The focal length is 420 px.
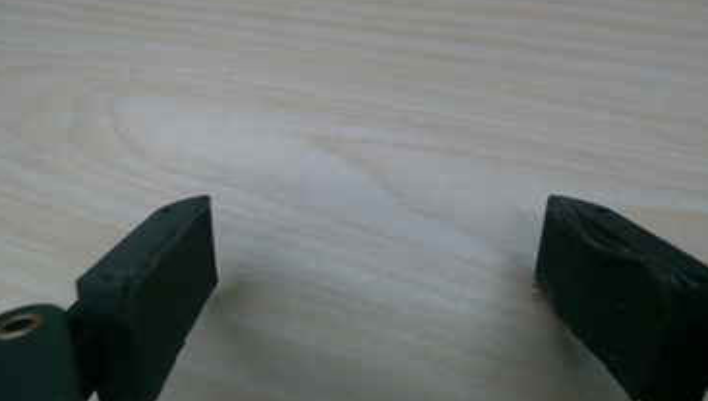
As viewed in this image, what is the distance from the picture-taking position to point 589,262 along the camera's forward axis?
0.074 m

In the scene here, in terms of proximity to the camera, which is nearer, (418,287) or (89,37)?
(418,287)

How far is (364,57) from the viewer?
143 mm

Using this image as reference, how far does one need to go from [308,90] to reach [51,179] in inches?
3.29

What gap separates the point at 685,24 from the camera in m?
0.147

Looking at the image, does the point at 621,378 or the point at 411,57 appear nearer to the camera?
the point at 621,378

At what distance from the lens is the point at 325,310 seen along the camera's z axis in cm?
10.3

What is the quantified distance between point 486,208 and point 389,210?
26 mm

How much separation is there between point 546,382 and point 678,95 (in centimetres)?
10.0

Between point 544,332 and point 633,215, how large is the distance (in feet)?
0.137

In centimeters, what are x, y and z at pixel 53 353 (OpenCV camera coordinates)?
(-3.7, 1.9, 5.0)

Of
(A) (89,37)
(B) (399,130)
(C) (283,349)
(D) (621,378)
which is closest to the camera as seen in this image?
(D) (621,378)

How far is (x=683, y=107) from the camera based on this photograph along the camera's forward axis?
0.130 metres

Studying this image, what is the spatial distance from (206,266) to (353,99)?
74 mm

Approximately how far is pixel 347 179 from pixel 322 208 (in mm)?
11

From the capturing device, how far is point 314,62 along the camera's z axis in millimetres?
143

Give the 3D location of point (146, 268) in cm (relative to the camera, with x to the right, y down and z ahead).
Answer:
(-3.1, 1.0, 6.2)

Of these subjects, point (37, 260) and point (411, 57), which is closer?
point (37, 260)

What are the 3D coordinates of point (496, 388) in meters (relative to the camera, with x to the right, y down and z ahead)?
(0.031, 0.041, 0.095)

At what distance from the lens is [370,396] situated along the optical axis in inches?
3.70

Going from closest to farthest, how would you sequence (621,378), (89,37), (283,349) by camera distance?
(621,378) < (283,349) < (89,37)

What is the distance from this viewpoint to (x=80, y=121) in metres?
0.133

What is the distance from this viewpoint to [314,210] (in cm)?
11.6
